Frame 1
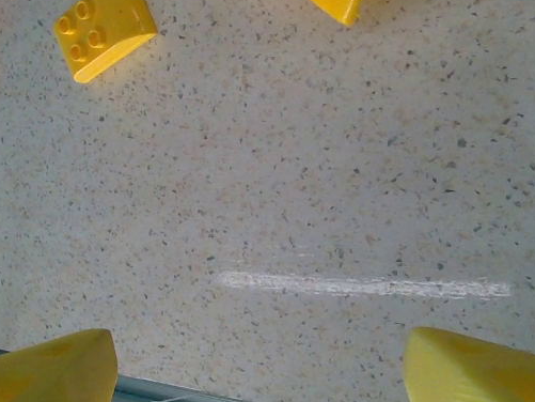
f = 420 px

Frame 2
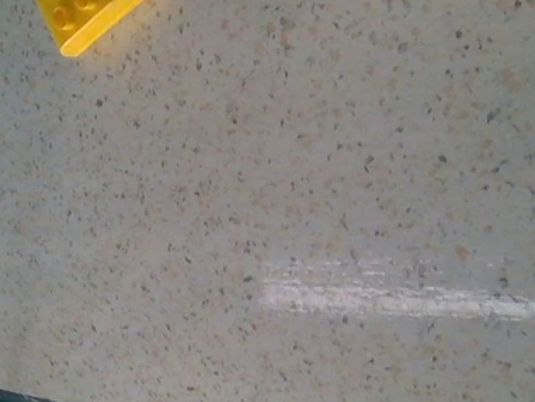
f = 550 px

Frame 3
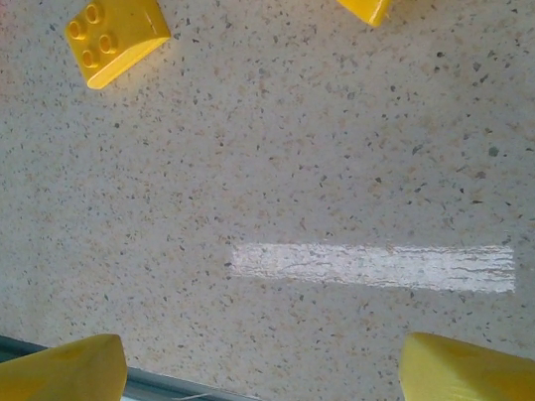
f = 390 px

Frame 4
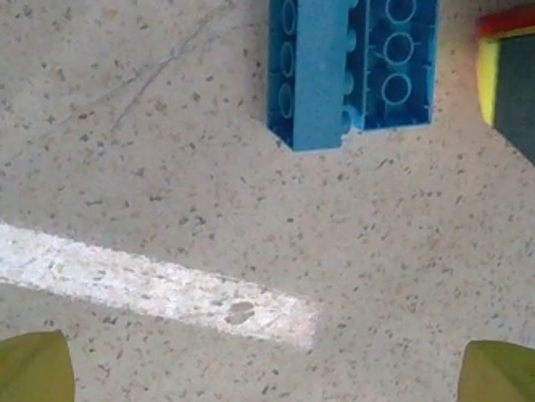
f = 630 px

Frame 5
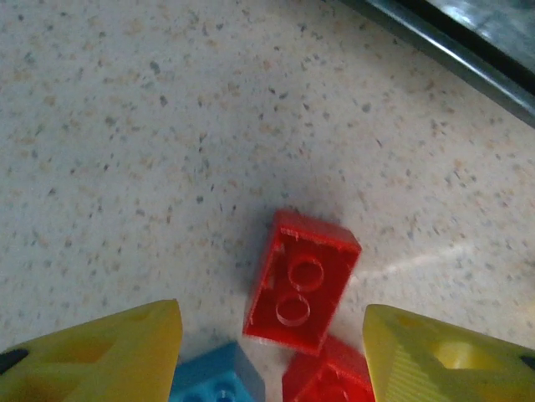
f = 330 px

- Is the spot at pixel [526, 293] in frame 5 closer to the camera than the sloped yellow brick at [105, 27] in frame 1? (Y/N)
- Y.
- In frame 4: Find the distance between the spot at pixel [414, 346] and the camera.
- 33.0 cm.
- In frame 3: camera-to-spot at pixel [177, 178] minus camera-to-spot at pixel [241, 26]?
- 4.3 cm.
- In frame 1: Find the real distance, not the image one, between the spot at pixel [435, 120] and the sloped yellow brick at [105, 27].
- 17.1 cm.
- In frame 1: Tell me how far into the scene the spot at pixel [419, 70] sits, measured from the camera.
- 17.8 cm.
